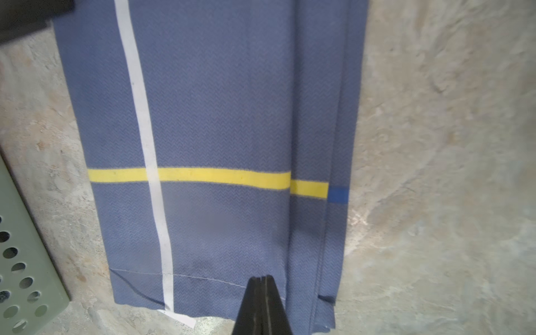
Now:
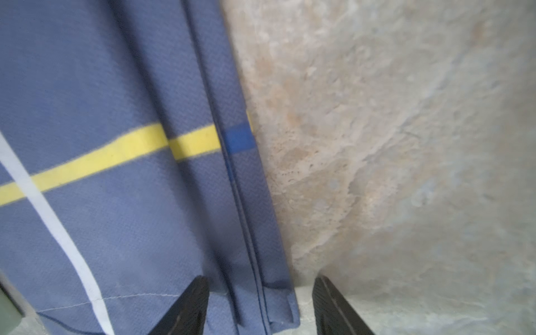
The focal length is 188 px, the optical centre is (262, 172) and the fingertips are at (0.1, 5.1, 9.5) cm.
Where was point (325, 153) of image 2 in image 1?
[353, 194]
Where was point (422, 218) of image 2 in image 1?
[415, 243]
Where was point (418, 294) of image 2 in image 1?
[410, 299]
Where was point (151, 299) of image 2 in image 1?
[217, 284]
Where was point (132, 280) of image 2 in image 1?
[205, 265]
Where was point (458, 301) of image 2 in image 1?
[438, 305]
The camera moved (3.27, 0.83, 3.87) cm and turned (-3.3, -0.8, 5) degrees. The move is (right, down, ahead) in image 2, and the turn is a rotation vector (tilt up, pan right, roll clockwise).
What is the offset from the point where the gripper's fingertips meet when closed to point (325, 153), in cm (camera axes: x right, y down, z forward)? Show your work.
Match in image 1: (353, 194)
Lens distortion: small
Corrected for the turn = (353, 194) rotated by (3.3, 0.8, -5) degrees = (357, 175)
Shift in x = 357 - 325 = 32 px
Pixels from centre = 357 - 262 = 95 px
Depth = (focal length × move right - pixels from centre × move ahead) / shift = (188 × 3.27 - 95 × 3.87) / 32 = (614.76 - 367.65) / 32 = 247.11 / 32 = 7.7 cm
Right of the camera = (x - centre x) × depth / focal length = (325 - 262) × 7.7 / 188 = 2.6 cm
Down from the camera = (y - centre y) × depth / focal length = (153 - 172) × 7.7 / 188 = -0.8 cm
From the fingertips = (right, down, depth) - fingertips = (2.6, -0.8, 7.7) - (0.1, 5.1, 9.5) = (2.5, -5.9, -1.8) cm
If I closed now, would that point be between the fingertips? no
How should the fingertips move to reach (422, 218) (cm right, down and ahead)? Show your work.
Match in image 1: (415, 243)
Lens distortion: small
Corrected for the turn = (415, 243) rotated by (3.3, 0.8, -5) degrees = (422, 218)
Shift in x = 422 - 422 = 0 px, too small to triangulate
Depth by eye ≈ 7.7 cm
Right of the camera ≈ 6.6 cm
Down from the camera ≈ 1.7 cm
From the fingertips = (right, down, depth) - fingertips = (6.6, 1.7, 7.7) - (0.1, 5.1, 9.5) = (6.5, -3.4, -1.8) cm
If I closed now, would that point be between the fingertips? no
